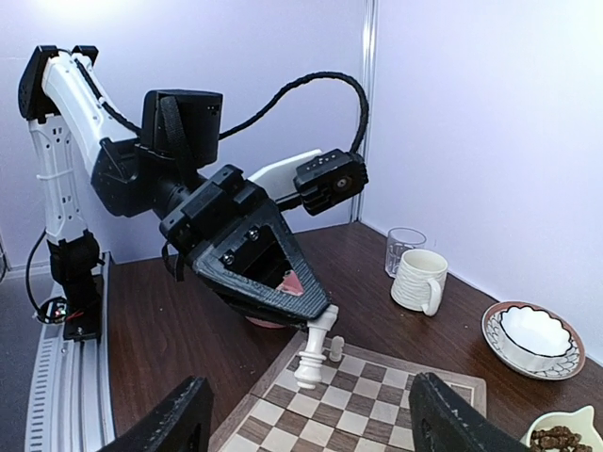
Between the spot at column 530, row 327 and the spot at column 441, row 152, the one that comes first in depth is the spot at column 530, row 327.
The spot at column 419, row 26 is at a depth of 0.678 m.
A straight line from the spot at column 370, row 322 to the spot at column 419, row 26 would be 0.716 m long.
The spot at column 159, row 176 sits 0.267 m from the camera.
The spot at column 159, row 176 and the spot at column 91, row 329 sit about 0.341 m from each other.
